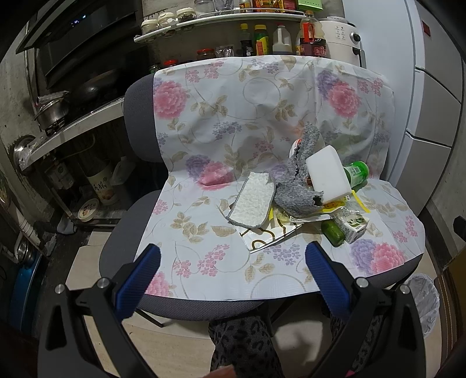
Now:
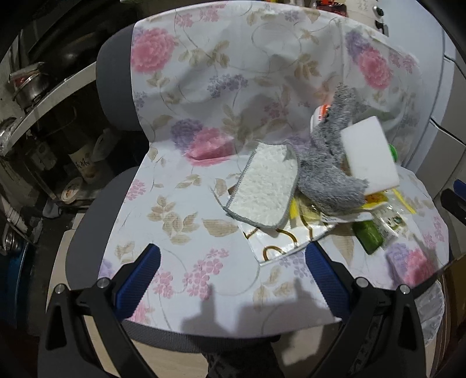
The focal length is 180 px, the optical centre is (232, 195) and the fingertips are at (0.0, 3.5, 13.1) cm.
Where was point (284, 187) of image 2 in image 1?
[266, 201]
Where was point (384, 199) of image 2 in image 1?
[341, 204]
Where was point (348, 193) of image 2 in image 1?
[303, 200]
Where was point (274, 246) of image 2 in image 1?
[259, 239]
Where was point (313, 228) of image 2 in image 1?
[286, 227]
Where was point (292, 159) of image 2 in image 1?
[271, 182]
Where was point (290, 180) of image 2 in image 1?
[269, 196]
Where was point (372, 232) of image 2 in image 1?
[334, 229]
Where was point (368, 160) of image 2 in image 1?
[325, 177]
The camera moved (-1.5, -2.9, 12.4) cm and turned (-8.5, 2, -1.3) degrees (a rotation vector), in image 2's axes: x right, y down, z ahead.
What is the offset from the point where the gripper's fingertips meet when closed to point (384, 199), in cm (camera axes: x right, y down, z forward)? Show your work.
Match in image 1: (341, 204)
Lens distortion: too large to triangulate
Depth by eye ≈ 19.5 cm
Right of the camera ≈ 22.4 cm
Down from the camera ≈ 0.5 cm
Offset = (right, down, depth) − fingertips = (22.4, 0.5, 19.5) − (0.0, 3.5, 13.1) = (22.4, -3.0, 6.4) cm
If I closed now, would that point be between the fingertips? no
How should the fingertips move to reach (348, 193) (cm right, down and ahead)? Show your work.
Match in image 1: (303, 200)
Lens distortion: too large to triangulate
Depth by eye ≈ 16.9 cm
Right of the camera ≈ 12.8 cm
Down from the camera ≈ -0.3 cm
Offset = (right, down, depth) − fingertips = (12.8, -0.3, 16.9) − (0.0, 3.5, 13.1) = (12.8, -3.8, 3.8) cm
If I closed now, would that point be between the fingertips? no
